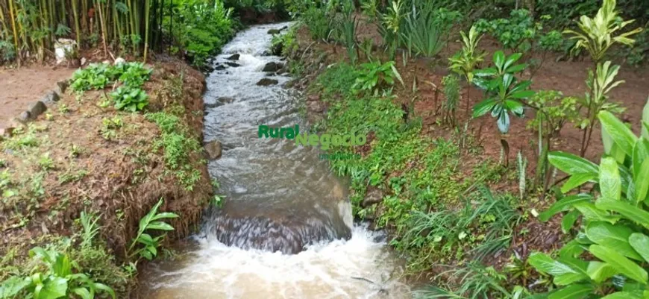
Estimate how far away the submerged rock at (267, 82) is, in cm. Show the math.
Edge pixels: (256, 82), (278, 82)
Actual size ≈ 31.1 cm
Apparent size = 278 - 256 = 22 px
Focal length ≈ 430 px
Depth = focal length · actual size / apparent size = 430 · 31.1 / 22 = 607.9 cm
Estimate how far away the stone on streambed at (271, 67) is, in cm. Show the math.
Edge pixels: (263, 66), (283, 66)
Actual size ≈ 31.5 cm
Apparent size = 283 - 263 = 20 px
Depth = focal length · actual size / apparent size = 430 · 31.5 / 20 = 677.2 cm
